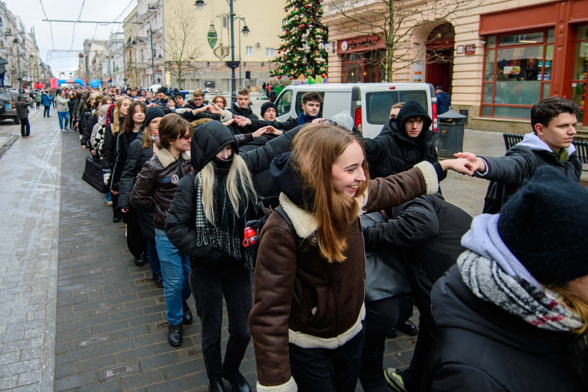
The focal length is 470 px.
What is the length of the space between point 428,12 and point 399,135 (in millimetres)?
18062

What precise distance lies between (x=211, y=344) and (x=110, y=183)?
4.73 metres

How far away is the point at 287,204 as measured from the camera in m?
2.08

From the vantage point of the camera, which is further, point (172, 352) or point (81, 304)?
point (81, 304)

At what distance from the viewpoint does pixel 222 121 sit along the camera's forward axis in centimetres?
709

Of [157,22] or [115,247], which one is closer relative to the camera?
[115,247]

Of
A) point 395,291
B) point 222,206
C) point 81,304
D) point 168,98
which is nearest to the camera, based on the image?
point 395,291

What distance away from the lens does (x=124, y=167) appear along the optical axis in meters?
5.30

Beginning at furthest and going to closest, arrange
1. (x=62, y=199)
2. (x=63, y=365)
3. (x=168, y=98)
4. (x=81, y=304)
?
1. (x=168, y=98)
2. (x=62, y=199)
3. (x=81, y=304)
4. (x=63, y=365)

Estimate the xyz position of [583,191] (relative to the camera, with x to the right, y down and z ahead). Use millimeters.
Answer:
(782, -12, 1256)

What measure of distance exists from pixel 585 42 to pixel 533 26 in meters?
1.83

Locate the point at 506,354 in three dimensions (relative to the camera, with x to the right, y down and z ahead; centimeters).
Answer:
(60, 44, 130)

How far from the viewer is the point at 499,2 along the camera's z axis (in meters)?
17.2

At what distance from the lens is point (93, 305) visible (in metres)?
4.97

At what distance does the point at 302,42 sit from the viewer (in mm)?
29953

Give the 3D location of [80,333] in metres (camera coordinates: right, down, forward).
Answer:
(-2.00, 1.29, 4.36)

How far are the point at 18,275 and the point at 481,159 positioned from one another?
220 inches

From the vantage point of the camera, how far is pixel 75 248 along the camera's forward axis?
6.80 meters

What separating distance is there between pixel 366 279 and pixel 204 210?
1223mm

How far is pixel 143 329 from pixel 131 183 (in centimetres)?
165

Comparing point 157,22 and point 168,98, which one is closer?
point 168,98

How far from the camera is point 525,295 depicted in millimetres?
1231

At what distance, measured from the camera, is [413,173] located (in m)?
2.60
